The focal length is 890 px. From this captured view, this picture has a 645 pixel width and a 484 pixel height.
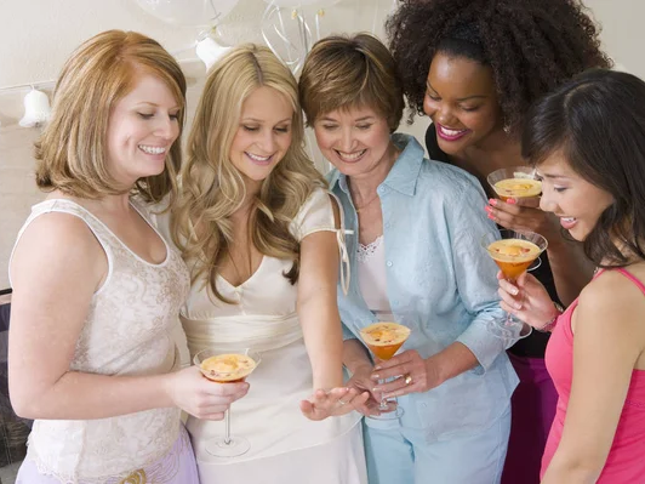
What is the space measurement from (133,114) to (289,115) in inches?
18.9

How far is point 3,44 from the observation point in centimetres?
298

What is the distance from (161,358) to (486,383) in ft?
3.06

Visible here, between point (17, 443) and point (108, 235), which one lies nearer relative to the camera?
point (108, 235)

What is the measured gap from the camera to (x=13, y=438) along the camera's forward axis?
3226mm

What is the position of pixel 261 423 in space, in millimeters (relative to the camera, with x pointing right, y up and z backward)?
(-164, -486, -2370)

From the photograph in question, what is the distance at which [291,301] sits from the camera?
7.84ft

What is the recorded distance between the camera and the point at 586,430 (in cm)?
176

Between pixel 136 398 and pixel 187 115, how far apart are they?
1.51 m

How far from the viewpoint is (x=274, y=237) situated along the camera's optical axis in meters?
2.38

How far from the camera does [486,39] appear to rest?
2308 millimetres

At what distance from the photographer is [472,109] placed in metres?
2.37

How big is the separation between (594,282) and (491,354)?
734mm

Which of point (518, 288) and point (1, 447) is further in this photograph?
point (1, 447)

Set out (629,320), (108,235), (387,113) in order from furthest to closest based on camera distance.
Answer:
(387,113)
(108,235)
(629,320)

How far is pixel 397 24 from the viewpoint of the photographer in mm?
2601

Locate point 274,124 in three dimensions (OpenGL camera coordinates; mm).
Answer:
(-125, 306, -2307)

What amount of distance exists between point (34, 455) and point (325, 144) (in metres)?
1.09

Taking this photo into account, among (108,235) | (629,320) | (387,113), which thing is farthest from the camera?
(387,113)

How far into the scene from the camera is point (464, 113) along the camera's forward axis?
2.37m

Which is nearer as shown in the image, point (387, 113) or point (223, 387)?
point (223, 387)

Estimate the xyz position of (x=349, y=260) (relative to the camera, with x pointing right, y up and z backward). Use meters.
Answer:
(0.08, -0.05, -2.53)

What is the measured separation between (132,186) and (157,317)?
1.16ft
